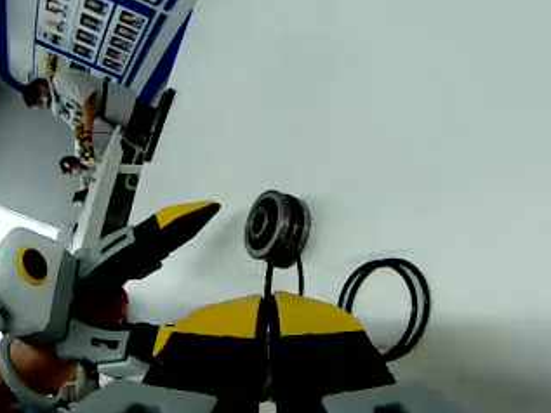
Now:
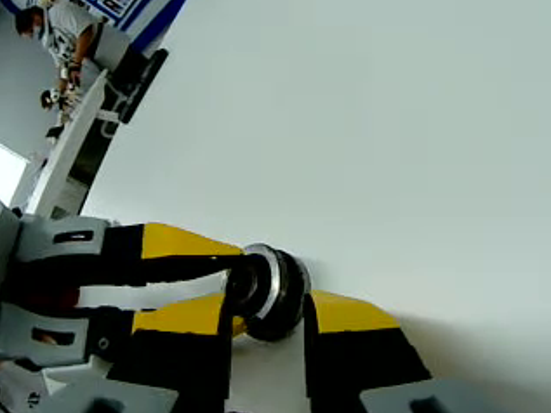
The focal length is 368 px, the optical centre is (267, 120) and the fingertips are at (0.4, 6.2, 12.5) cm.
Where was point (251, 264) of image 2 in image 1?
[262, 205]
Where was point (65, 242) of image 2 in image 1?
[109, 248]
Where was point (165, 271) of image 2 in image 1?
[179, 231]
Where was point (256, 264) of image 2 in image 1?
[266, 205]
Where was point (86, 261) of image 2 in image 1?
[125, 254]
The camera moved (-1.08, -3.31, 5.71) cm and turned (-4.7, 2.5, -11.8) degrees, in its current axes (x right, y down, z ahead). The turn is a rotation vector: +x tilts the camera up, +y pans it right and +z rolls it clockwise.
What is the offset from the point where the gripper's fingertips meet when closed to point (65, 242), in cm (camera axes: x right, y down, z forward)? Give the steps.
In image 1: (109, 248)
Lens distortion: too large to triangulate
Depth by eye: about 16.2 cm
Right of the camera: about -10.4 cm
Down from the camera: about 6.3 cm
From the fingertips = (right, down, depth) - fingertips = (-10.4, 6.3, 16.2) - (0.4, 6.2, 12.5) = (-10.8, 0.1, 3.7) cm
Is that point where the fingertips would close? no
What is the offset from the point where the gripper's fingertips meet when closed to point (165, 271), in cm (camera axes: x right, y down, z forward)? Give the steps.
In image 1: (179, 231)
Lens distortion: too large to triangulate
Depth by eye: about 15.2 cm
Right of the camera: about -4.6 cm
Down from the camera: about 6.8 cm
From the fingertips = (right, down, depth) - fingertips = (-4.6, 6.8, 15.2) - (0.4, 6.2, 12.5) = (-5.0, 0.6, 2.7) cm
Is that point where the fingertips would close? no
